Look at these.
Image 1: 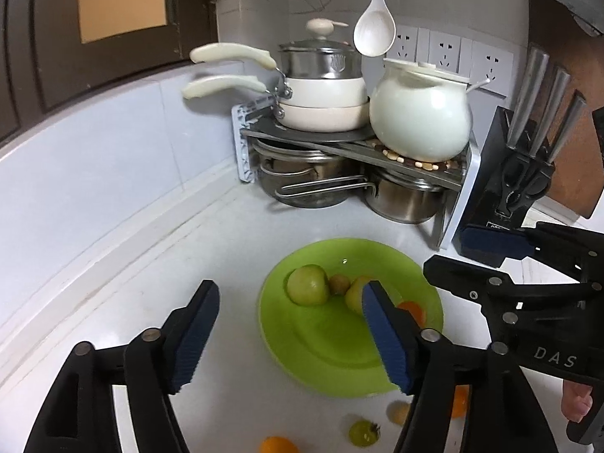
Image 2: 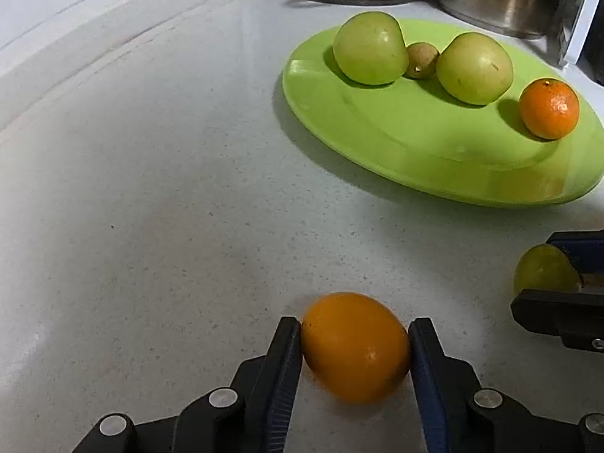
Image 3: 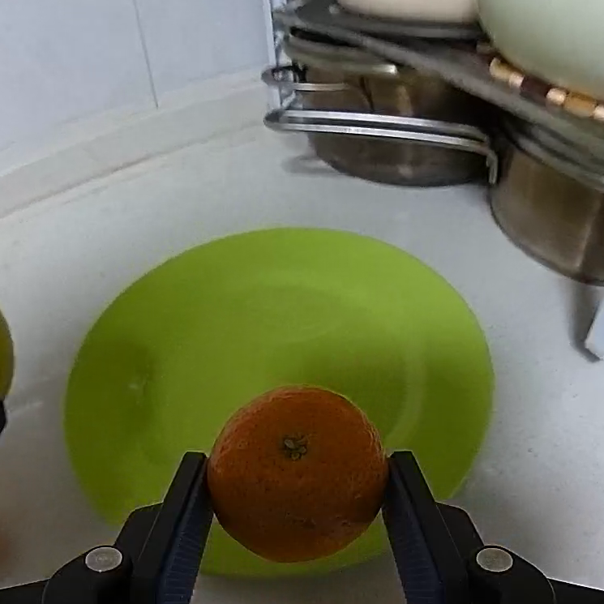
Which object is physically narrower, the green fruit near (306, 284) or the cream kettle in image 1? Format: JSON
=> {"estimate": "green fruit"}
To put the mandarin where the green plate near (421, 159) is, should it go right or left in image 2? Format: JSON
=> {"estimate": "left"}
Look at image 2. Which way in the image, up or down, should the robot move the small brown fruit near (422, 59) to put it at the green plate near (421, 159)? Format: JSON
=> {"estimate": "down"}
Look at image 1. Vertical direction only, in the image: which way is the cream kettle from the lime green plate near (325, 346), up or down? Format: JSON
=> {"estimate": "up"}
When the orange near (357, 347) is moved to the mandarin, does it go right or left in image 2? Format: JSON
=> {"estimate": "right"}
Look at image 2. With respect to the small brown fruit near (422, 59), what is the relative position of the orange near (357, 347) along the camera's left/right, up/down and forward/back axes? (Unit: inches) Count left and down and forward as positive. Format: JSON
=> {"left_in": 2, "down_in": 6, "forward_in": -5}
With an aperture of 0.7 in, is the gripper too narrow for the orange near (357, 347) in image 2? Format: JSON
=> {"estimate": true}
